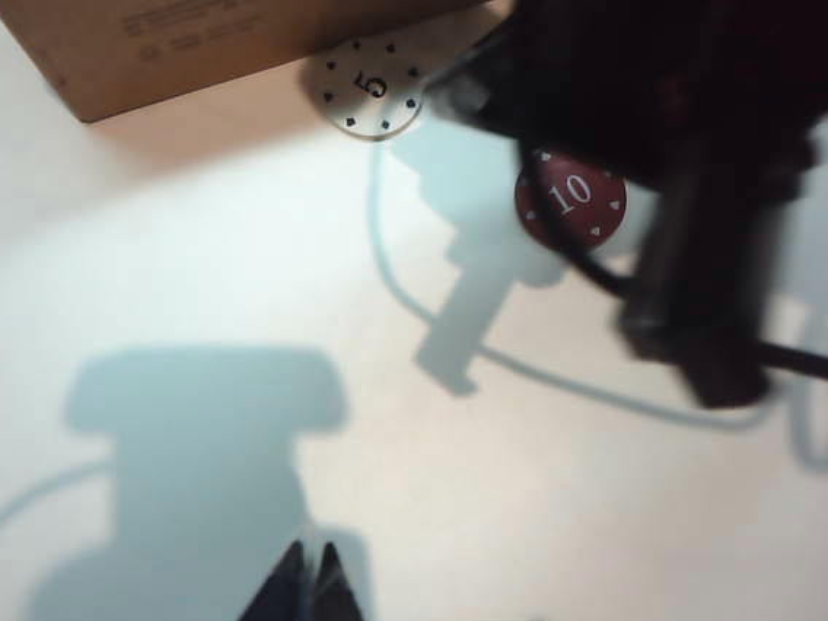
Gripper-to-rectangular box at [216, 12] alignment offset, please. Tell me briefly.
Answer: 4.2cm left and 5.8cm up in the gripper frame.
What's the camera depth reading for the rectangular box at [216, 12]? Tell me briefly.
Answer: Approximately 20.9cm.
